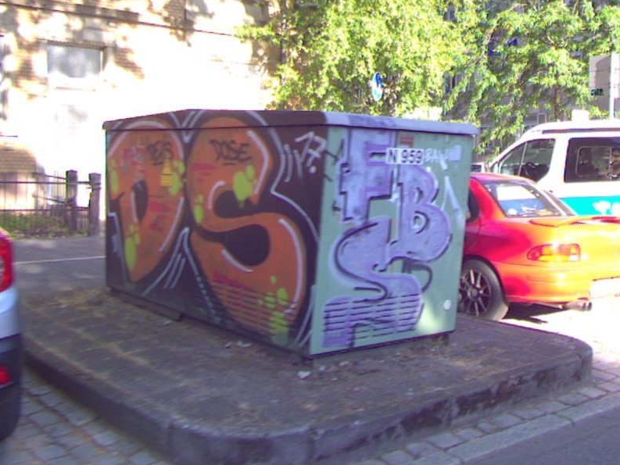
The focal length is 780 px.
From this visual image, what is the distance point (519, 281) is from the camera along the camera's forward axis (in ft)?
23.0

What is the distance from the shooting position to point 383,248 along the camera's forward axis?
509 cm

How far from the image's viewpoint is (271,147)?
5.15 meters

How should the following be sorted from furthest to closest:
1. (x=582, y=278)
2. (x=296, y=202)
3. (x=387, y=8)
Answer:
(x=387, y=8) > (x=582, y=278) > (x=296, y=202)

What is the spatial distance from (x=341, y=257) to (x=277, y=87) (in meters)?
13.2

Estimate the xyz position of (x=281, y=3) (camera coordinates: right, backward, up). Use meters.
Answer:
(-0.67, -18.29, 5.28)

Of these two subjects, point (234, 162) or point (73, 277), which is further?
point (73, 277)

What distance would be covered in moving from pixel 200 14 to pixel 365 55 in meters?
4.08

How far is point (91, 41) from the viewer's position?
1700cm

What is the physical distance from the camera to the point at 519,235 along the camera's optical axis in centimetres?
700

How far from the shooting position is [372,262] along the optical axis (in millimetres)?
5037

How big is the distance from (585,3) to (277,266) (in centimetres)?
2095

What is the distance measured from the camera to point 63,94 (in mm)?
17033

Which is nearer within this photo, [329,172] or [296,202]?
[329,172]

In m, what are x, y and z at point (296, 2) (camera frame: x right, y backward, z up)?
(-0.34, -20.22, 5.86)

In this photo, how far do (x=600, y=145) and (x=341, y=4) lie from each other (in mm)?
8974

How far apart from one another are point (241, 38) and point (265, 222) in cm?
1479

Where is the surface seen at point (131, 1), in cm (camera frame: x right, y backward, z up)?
(-402, -1747, 504)

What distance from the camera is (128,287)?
22.7 feet

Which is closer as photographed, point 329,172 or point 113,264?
point 329,172

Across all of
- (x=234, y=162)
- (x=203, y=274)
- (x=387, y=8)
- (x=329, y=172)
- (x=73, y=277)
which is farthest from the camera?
(x=387, y=8)

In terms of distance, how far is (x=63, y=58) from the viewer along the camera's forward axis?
668 inches

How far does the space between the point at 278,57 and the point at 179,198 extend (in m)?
14.3
